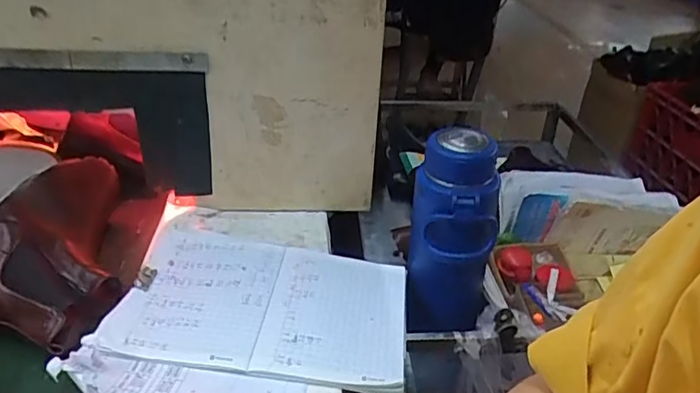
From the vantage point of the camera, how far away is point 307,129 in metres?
0.757

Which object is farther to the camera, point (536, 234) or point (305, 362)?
point (536, 234)

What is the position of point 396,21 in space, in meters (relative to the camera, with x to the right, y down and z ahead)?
(0.164, -0.614, 2.004)

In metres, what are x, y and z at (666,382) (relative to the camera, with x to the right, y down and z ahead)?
(0.157, 0.092, 0.283)

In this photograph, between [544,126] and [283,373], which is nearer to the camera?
[283,373]

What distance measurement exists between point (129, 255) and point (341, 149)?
0.318 meters

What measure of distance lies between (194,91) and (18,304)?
322 millimetres

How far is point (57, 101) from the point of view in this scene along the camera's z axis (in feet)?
2.356

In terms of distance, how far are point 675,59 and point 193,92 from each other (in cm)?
202.9

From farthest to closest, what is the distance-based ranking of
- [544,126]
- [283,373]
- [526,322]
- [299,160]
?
[544,126] → [299,160] → [526,322] → [283,373]

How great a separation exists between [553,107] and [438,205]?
738 millimetres

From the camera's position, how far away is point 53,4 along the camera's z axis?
0.649 meters

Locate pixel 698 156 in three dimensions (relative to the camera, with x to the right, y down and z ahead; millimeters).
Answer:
(1099, -127, 1801)

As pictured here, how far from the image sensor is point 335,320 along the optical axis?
0.633 m

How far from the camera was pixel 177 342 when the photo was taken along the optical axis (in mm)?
589

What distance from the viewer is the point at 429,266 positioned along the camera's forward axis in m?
0.716

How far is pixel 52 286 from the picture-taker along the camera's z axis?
25.02 inches

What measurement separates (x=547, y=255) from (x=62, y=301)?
0.617 metres

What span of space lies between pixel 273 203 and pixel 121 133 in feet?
0.889

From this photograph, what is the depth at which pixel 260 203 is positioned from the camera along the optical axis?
81.3 cm

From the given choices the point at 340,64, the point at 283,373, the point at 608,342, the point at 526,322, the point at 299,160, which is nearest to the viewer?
the point at 608,342

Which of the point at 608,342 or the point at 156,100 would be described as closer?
the point at 608,342

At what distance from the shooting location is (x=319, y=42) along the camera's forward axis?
2.265 ft
